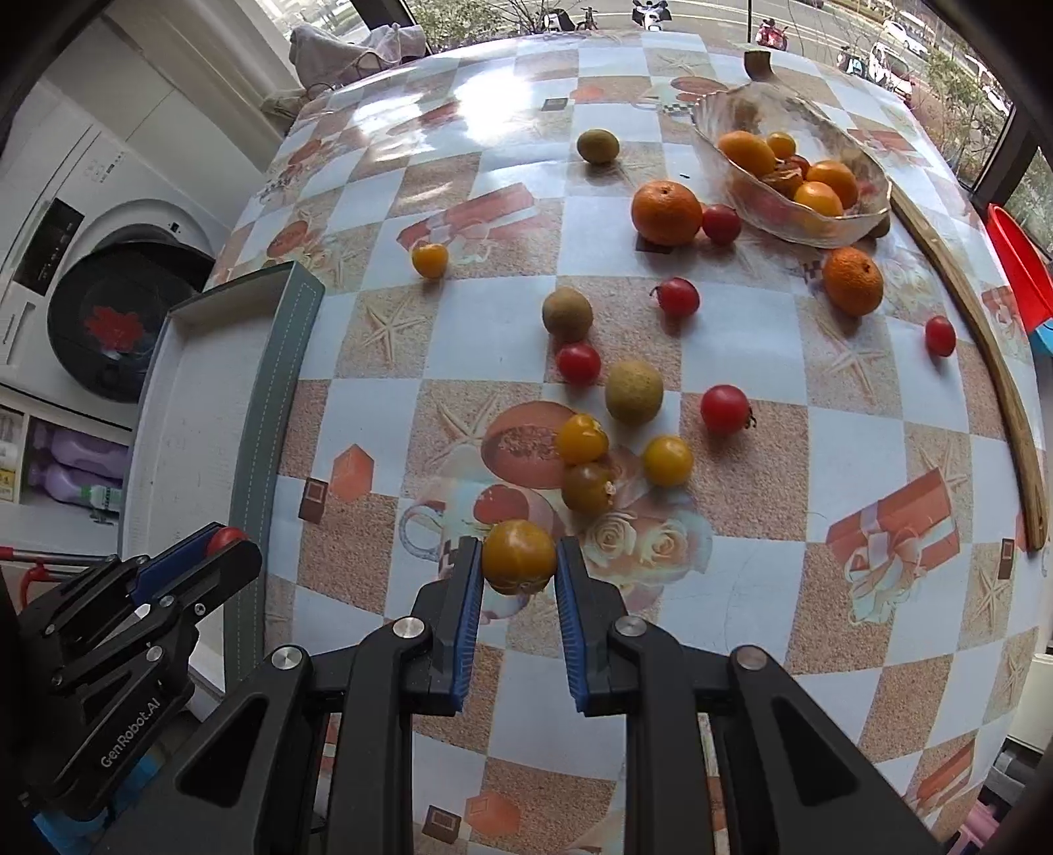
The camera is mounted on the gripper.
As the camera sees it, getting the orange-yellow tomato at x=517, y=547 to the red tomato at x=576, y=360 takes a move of 0.026 m right, 0.066 m up and 0.062 m forward.
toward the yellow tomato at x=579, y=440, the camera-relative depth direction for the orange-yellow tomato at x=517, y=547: farther
